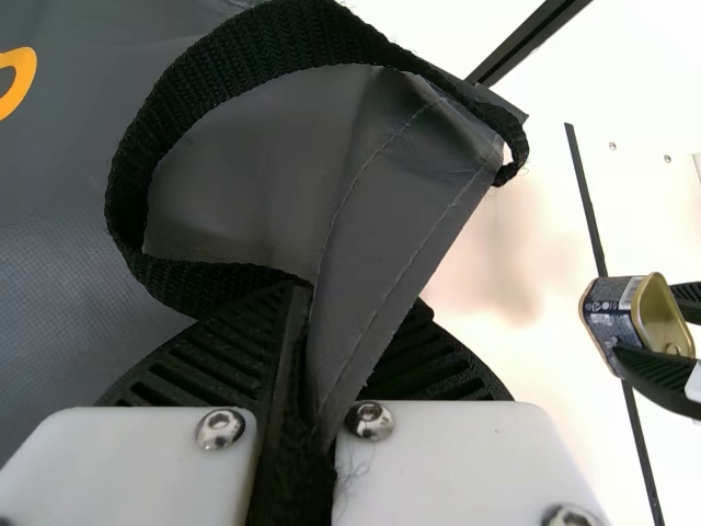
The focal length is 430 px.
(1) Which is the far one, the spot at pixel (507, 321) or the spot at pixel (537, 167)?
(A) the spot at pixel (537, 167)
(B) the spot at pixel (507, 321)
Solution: A
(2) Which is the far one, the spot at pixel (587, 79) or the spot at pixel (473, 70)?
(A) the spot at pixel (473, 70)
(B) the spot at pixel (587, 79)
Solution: B
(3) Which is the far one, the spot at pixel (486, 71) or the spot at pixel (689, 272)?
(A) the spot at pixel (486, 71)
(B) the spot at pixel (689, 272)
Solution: B
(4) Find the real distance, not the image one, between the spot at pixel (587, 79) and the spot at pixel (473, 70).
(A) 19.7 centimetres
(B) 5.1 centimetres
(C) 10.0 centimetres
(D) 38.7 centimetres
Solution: A
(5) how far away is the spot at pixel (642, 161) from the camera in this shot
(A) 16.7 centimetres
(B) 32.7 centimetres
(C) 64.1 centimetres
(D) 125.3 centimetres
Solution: C
